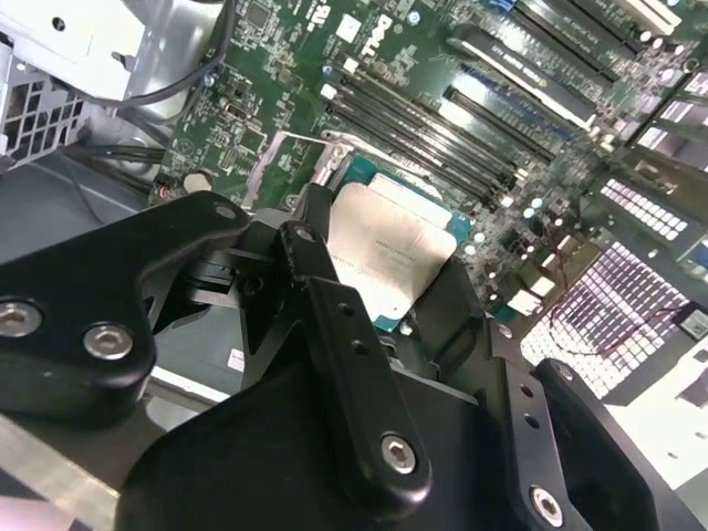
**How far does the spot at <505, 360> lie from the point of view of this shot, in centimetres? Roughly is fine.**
Its depth is about 10 centimetres.

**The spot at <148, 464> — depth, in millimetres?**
The spot at <148, 464> sits about 54 millimetres away.

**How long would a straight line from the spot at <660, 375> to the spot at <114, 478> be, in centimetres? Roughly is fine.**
Looks like 26 centimetres.

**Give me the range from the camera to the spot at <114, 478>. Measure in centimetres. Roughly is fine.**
Around 5 centimetres.

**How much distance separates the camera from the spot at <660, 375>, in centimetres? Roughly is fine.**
23 centimetres from the camera.

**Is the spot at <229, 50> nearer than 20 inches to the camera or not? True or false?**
True

